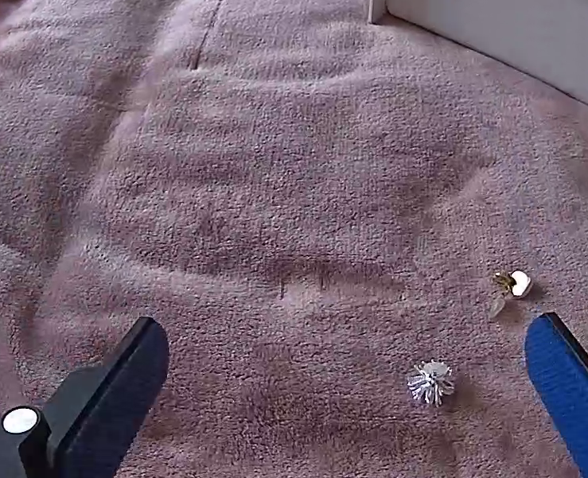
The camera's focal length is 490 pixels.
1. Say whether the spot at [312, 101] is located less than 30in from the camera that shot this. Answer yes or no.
Yes.
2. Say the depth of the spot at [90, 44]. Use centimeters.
Approximately 31.6cm.
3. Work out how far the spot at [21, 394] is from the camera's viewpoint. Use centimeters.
Approximately 19.2cm.
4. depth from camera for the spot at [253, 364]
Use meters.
Approximately 0.206m.
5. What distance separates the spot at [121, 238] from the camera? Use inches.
Approximately 9.6in.
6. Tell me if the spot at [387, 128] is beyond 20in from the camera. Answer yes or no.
No.
